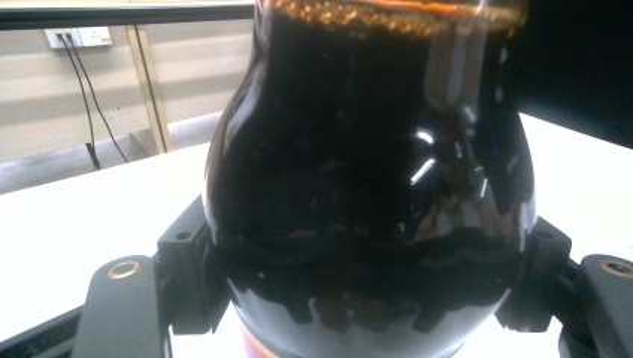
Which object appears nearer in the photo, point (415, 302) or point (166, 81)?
point (415, 302)

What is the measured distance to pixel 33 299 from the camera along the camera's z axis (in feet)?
0.709

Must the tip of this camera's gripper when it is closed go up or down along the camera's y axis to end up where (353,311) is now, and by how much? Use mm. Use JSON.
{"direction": "down", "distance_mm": 18}

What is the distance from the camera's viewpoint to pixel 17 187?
4.484ft

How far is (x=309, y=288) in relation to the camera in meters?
0.063

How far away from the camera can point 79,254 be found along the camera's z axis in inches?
9.84

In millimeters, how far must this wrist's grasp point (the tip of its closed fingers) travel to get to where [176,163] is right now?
334

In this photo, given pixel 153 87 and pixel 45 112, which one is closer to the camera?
pixel 45 112

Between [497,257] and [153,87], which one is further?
[153,87]

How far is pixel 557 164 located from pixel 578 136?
0.410 ft

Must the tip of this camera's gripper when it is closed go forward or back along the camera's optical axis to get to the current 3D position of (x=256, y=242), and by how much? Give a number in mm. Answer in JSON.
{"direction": "back", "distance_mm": 50}

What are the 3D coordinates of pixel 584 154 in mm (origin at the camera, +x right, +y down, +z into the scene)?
(354, -33, 424)

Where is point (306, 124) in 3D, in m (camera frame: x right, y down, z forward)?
(-0.002, -0.009, 0.055)

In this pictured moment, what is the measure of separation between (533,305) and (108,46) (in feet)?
4.646

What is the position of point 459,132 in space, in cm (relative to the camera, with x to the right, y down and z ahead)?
(2.4, -0.8, 5.5)

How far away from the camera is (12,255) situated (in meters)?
0.246

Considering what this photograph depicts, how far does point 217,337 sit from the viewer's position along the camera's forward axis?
0.199m

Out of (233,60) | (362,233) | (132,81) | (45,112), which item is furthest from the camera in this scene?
(233,60)

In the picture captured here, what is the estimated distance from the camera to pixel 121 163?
1.540m

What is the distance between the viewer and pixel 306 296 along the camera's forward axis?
0.208 ft

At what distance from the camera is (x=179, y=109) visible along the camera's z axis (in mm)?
1423

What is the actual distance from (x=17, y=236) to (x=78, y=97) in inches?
43.84

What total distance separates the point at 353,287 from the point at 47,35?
136.0 centimetres

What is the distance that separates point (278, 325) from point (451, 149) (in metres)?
0.051

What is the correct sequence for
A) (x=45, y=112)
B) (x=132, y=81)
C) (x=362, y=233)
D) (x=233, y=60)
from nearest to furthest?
(x=362, y=233), (x=45, y=112), (x=132, y=81), (x=233, y=60)

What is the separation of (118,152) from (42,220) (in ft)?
5.016

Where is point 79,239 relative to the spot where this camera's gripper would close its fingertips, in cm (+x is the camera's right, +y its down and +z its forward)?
(-20.3, 4.2, 14.9)
